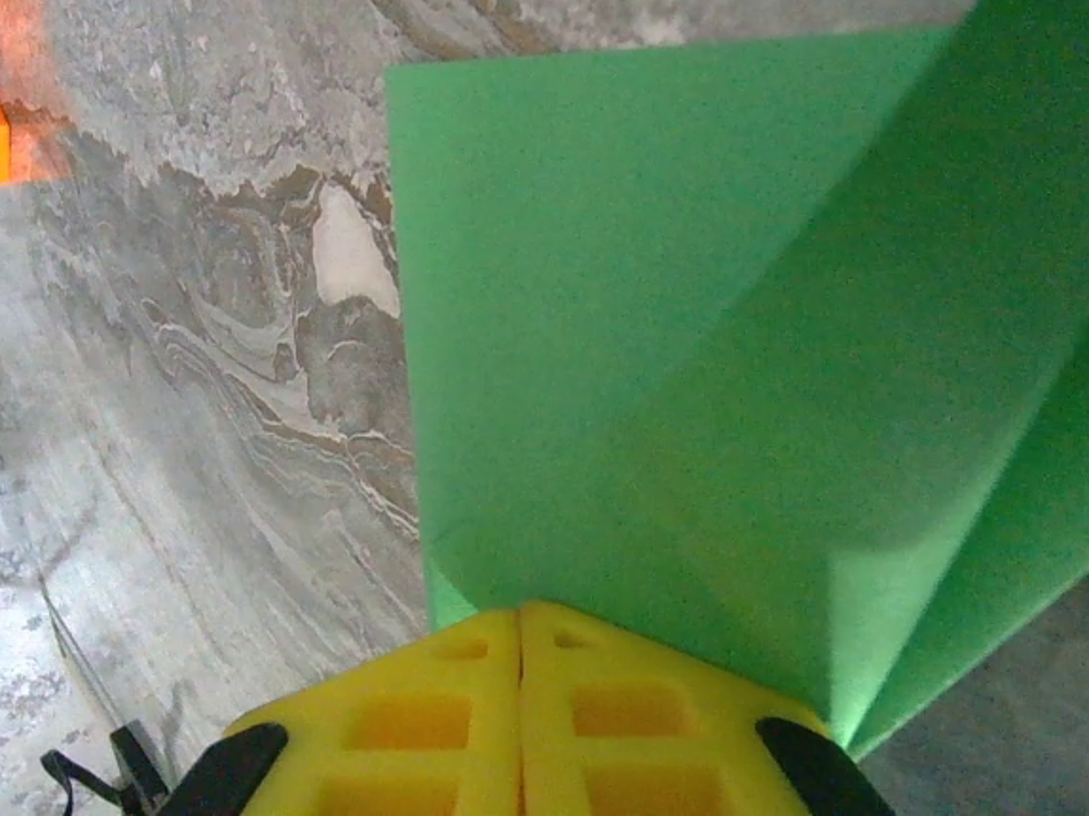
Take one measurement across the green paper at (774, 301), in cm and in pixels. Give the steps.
True span: about 5.5 cm
Endpoints: (754, 42), (807, 700)
Span in the image = sqrt((807 - 754)^2 + (700 - 42)^2) = 660 px
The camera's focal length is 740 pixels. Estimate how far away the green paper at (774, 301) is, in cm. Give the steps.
Distance = focal length * true span / span in the image = 740 * 5.5 / 660 = 6.2 cm
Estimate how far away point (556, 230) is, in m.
0.071
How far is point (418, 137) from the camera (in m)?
0.083
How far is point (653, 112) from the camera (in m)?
0.060
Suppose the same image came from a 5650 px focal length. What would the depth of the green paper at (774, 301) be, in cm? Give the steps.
Distance = focal length * true span / span in the image = 5650 * 5.5 / 660 = 47.1 cm
